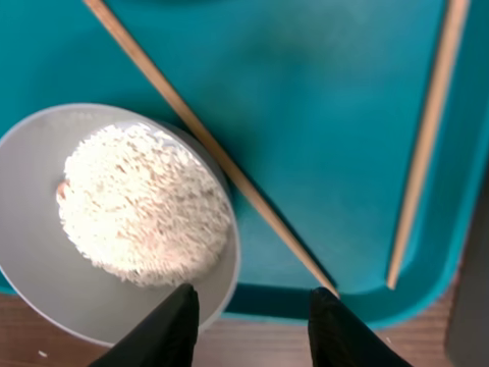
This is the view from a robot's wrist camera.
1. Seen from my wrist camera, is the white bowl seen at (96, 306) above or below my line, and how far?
In the tool frame, the up-or-down offset from the tool line to the white bowl seen at (96, 306) is 6.6 cm down.
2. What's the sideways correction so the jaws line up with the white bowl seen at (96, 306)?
The sideways correction needed to align the end effector with the white bowl seen at (96, 306) is 8.5 cm to the left.
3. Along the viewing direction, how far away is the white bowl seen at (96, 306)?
The white bowl seen at (96, 306) sits 17.8 cm from the camera.
